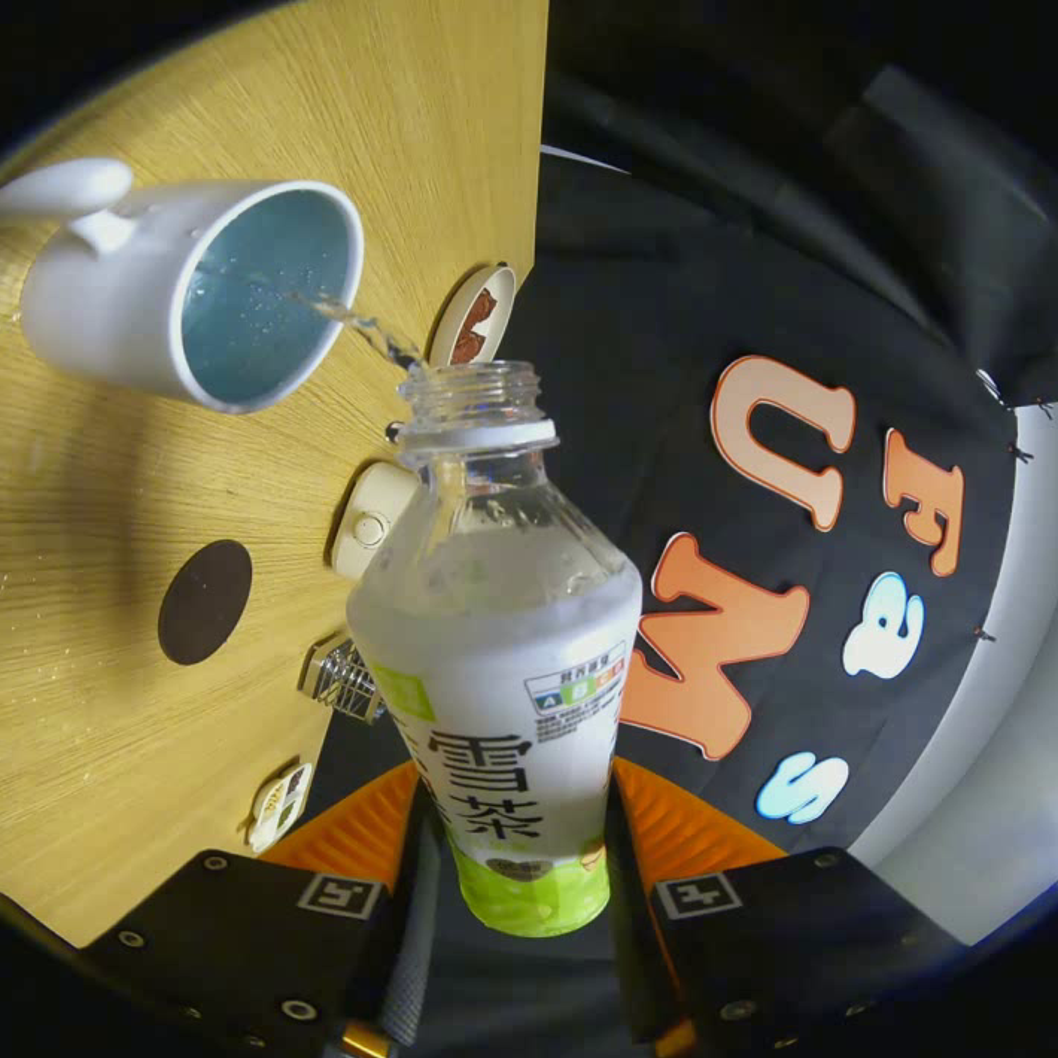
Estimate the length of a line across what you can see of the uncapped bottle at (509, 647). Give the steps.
True size ≈ 5.3 cm
Endpoints: (348, 629), (629, 662)
Size in the image = sqrt((629 - 348)^2 + (662 - 629)^2) = 283 px
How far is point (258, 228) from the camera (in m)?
0.119
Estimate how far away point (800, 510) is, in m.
0.750
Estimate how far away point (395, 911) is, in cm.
6.8
